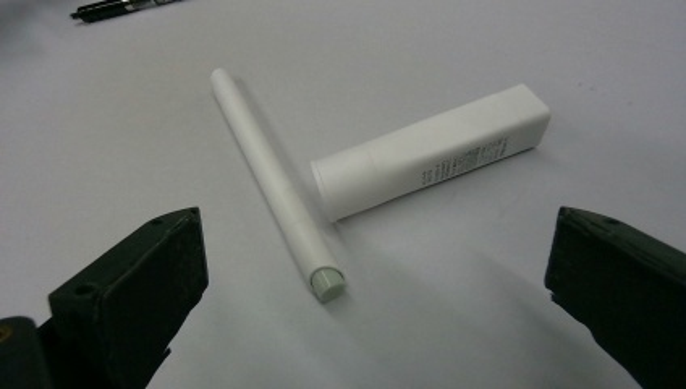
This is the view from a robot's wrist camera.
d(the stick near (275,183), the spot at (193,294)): 70 mm.
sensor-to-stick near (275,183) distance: 146 mm.
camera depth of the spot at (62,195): 182 mm.
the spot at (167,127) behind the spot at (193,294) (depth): 114 mm.
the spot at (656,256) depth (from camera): 61 mm.
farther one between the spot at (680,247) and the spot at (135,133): The spot at (135,133).
